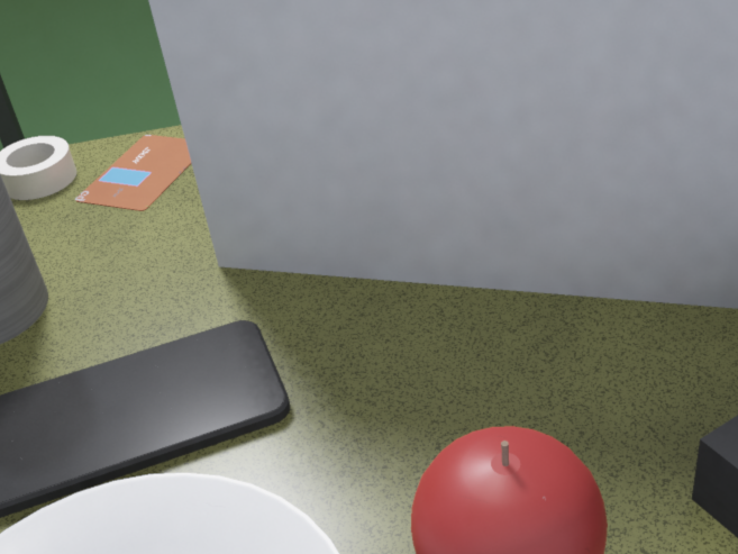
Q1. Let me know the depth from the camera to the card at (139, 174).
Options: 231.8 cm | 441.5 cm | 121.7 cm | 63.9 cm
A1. 63.9 cm

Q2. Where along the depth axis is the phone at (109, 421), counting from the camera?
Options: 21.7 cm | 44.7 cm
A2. 44.7 cm

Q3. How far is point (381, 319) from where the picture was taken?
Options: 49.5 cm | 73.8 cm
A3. 49.5 cm

